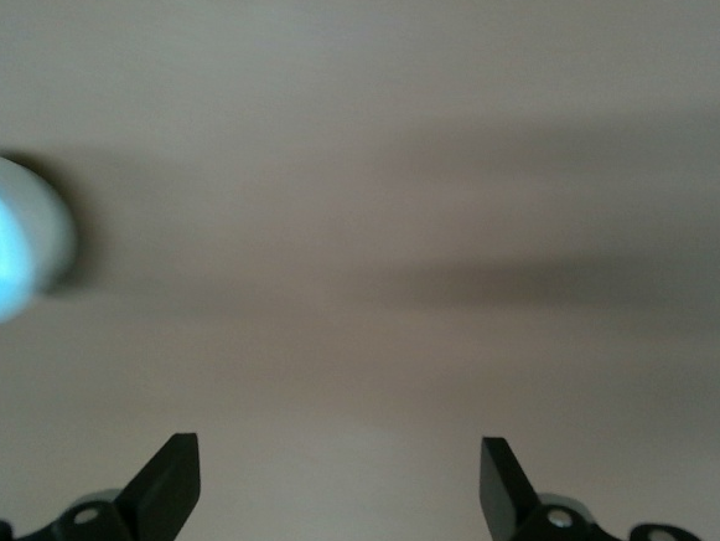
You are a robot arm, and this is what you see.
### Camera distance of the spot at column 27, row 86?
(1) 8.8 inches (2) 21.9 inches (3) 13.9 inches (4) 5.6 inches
(3) 13.9 inches

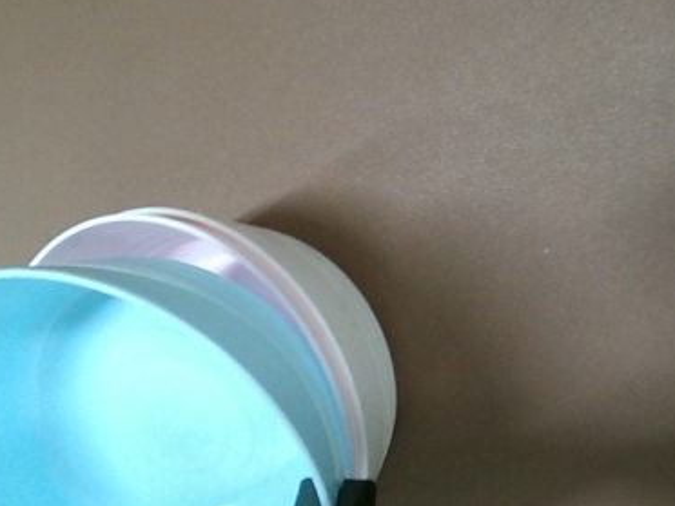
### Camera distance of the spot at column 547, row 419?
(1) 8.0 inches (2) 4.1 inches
(1) 8.0 inches

